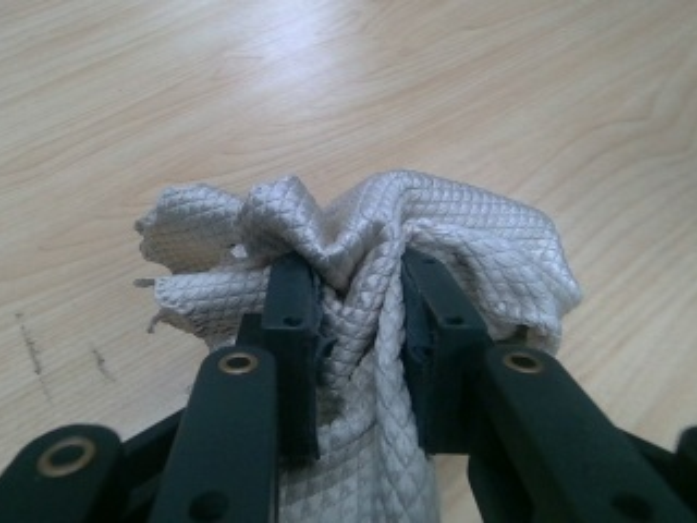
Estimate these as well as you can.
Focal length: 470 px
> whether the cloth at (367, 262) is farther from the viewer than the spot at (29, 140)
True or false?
False.
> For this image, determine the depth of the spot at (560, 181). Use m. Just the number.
0.232
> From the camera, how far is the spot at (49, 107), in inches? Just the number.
9.0
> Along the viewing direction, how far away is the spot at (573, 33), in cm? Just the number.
29.2
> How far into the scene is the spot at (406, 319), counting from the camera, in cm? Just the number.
8.8
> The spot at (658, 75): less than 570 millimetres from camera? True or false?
True.
